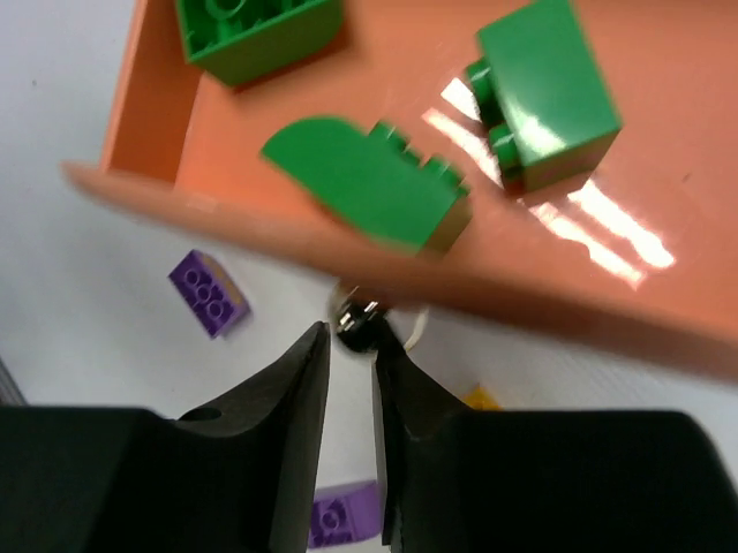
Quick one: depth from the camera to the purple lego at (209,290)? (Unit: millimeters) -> Roughly 334 mm from the viewpoint.
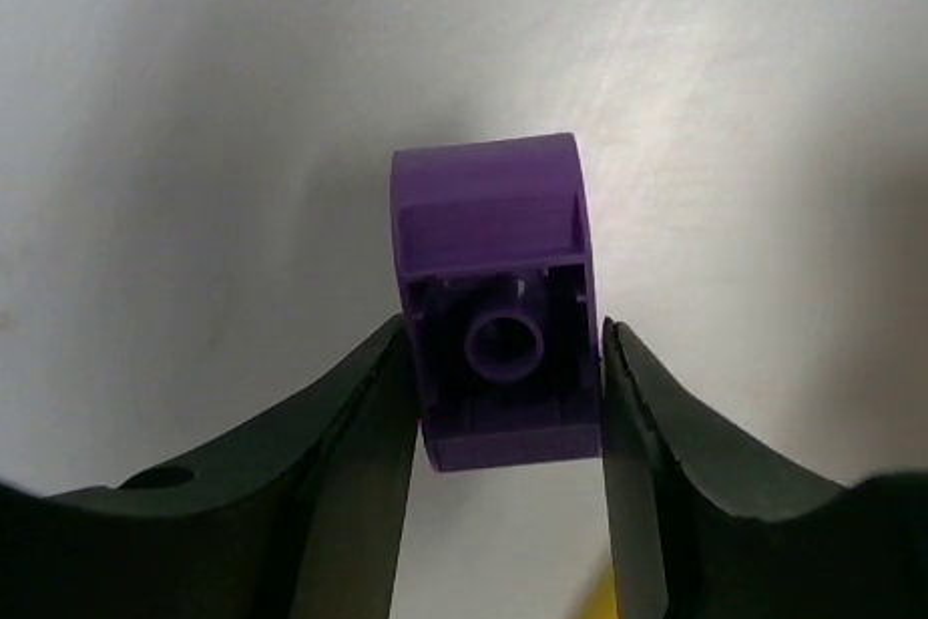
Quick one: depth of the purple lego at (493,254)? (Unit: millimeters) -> Roughly 122 mm from the viewpoint.
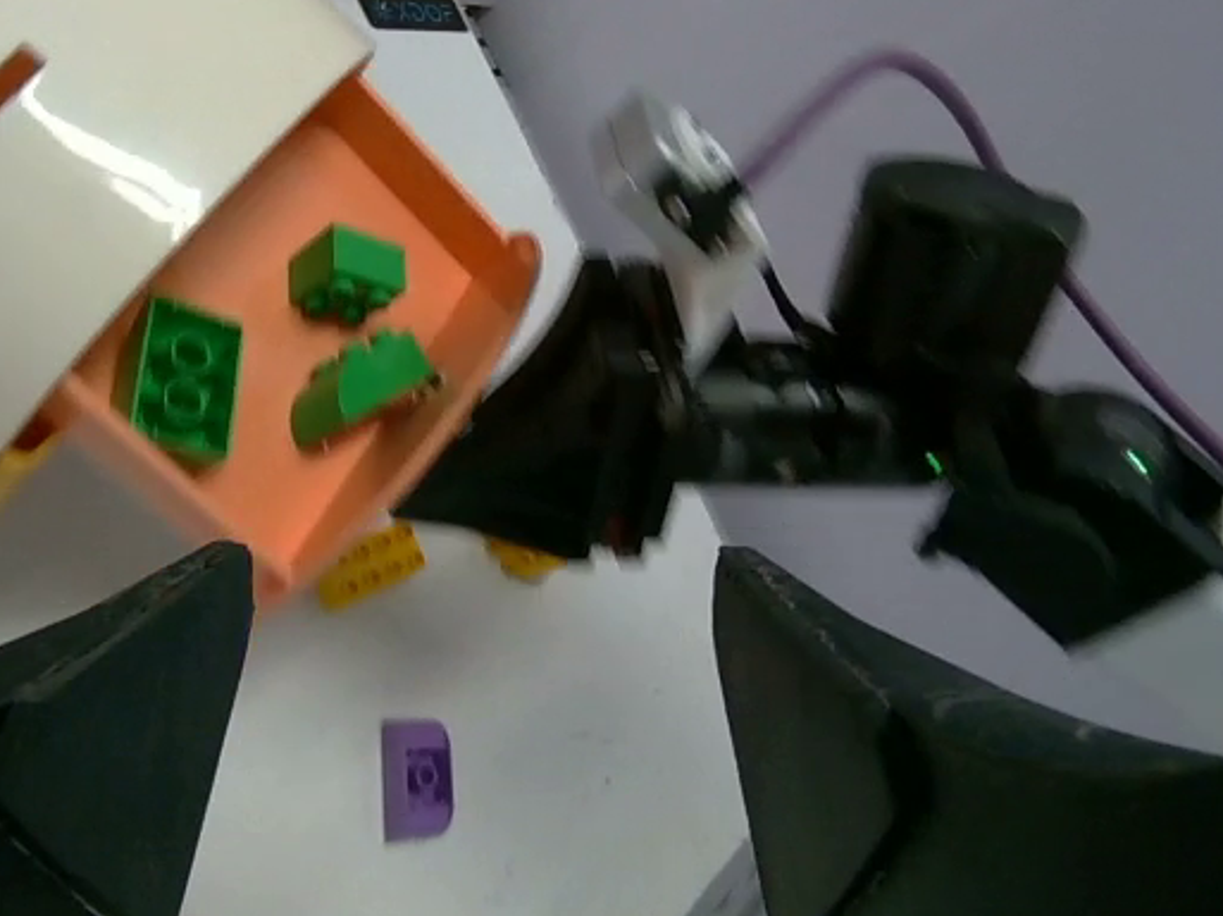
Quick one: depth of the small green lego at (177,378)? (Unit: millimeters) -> Roughly 282 mm from the viewpoint.
